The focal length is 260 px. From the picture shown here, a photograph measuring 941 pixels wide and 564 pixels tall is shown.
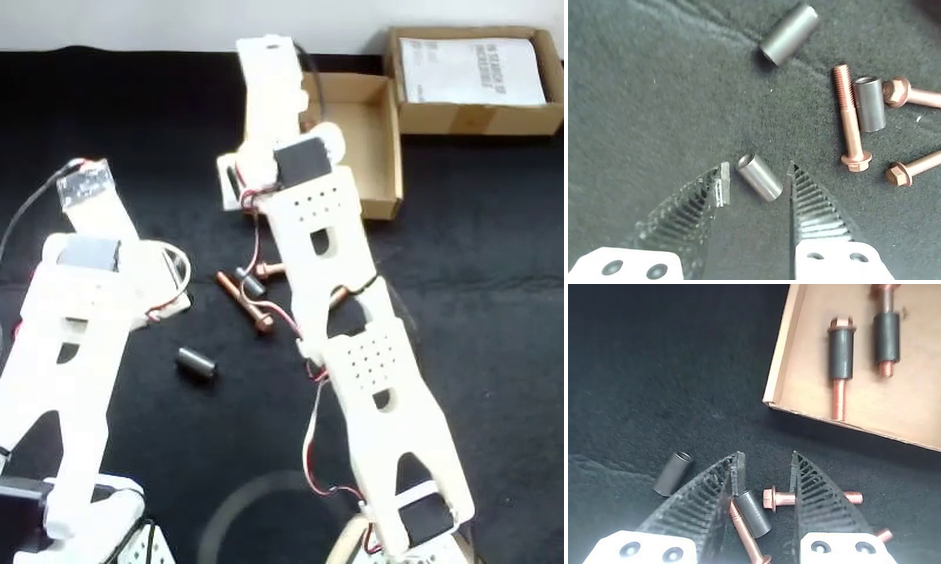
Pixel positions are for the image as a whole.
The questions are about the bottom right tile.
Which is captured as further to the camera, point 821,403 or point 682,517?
point 821,403

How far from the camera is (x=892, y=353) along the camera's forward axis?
0.629ft

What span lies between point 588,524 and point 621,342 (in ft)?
0.537

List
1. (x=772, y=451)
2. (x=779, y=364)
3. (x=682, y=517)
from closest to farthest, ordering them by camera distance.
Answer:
1. (x=682, y=517)
2. (x=779, y=364)
3. (x=772, y=451)

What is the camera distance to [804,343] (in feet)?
0.692

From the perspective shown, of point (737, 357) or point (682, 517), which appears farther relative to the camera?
point (737, 357)

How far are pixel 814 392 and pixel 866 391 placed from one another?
3.9 cm

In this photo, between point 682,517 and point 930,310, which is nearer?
point 682,517

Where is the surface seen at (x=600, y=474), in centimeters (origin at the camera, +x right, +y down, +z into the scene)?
(-13.3, 4.8, 23.4)

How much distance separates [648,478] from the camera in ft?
0.749

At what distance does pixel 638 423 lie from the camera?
232 mm

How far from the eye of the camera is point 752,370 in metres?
0.223

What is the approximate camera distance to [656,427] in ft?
0.755

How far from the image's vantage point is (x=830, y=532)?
0.272 ft

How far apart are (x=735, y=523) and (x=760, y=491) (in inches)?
1.24

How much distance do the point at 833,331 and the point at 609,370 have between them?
19.4 cm

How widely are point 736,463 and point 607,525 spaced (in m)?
0.177

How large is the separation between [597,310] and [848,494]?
0.269 m

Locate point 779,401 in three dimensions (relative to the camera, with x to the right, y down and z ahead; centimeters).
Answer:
(2.0, -1.5, 20.4)

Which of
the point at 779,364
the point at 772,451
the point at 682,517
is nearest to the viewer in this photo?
the point at 682,517

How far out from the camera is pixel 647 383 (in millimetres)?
233

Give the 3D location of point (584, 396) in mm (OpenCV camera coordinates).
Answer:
(-152, -21, 239)

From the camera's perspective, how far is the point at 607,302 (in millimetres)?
241
